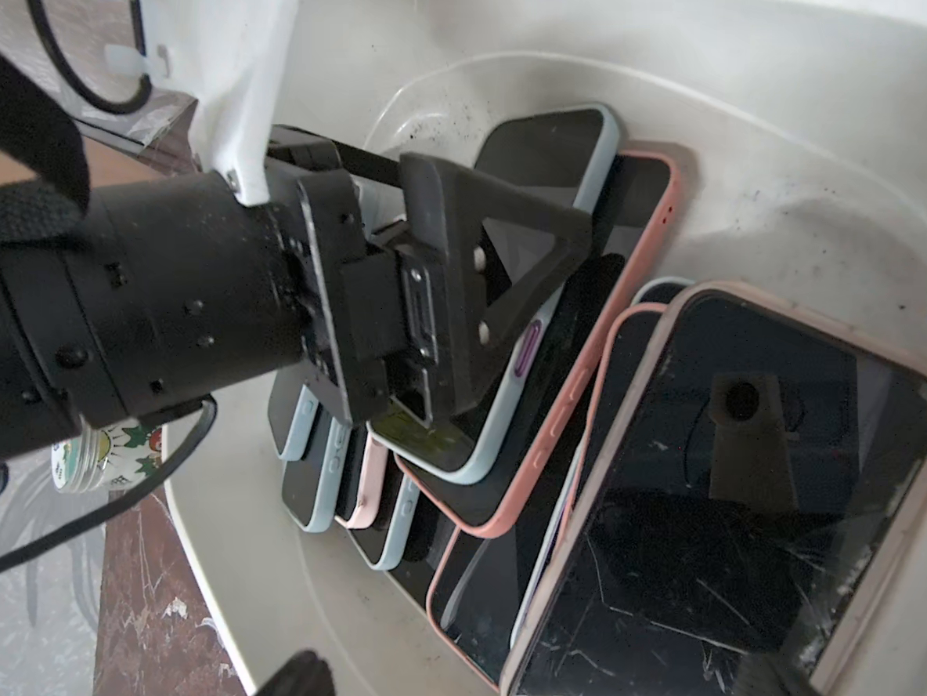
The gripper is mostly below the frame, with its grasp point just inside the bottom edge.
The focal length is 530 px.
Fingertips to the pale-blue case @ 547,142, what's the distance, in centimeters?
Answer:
18.3 centimeters
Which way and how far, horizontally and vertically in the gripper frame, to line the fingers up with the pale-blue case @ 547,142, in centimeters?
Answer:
0.4 centimeters to the right and 6.9 centimeters up
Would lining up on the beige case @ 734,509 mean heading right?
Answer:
yes
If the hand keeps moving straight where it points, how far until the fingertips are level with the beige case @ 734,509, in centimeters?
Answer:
6.0 centimeters
